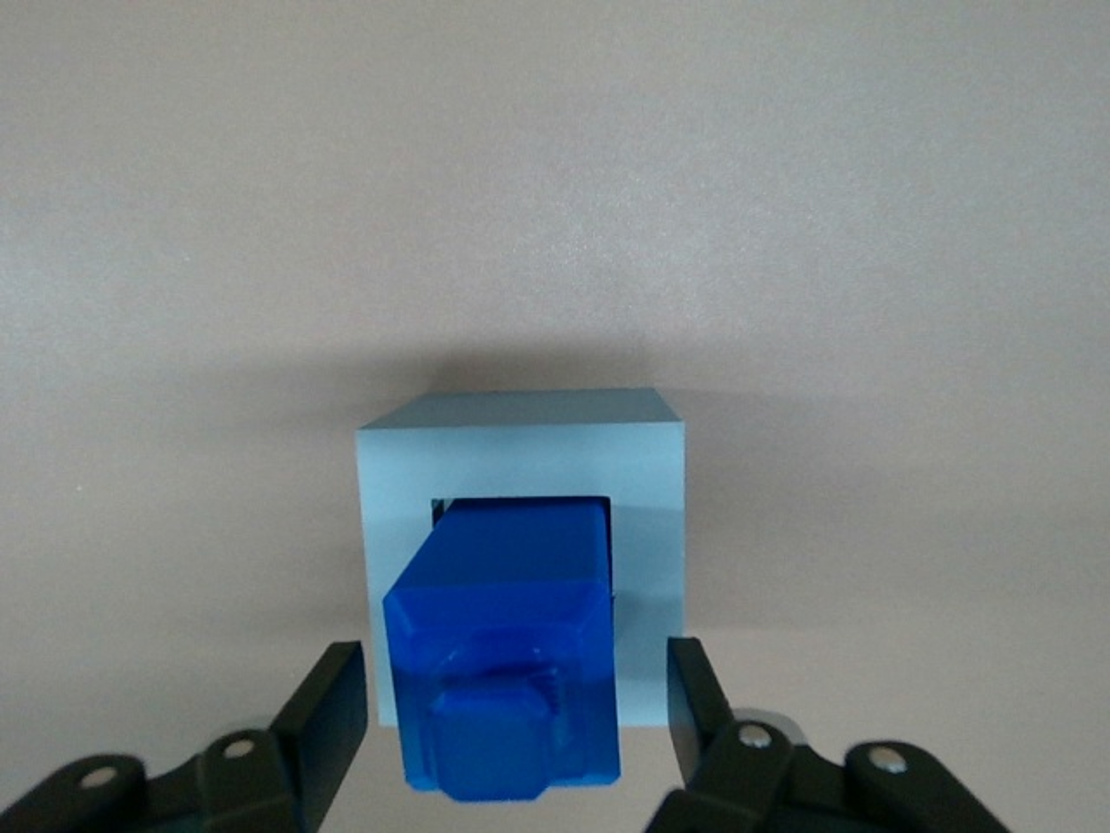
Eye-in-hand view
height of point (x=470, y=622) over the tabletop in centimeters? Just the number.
13.9
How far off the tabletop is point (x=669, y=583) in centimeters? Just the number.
7.9
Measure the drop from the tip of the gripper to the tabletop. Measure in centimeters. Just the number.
11.5
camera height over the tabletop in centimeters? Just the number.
25.8
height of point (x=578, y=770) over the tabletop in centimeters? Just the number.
13.9
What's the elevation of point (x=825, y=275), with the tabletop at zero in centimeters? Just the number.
0.0
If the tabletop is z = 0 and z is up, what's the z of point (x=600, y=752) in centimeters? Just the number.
13.7
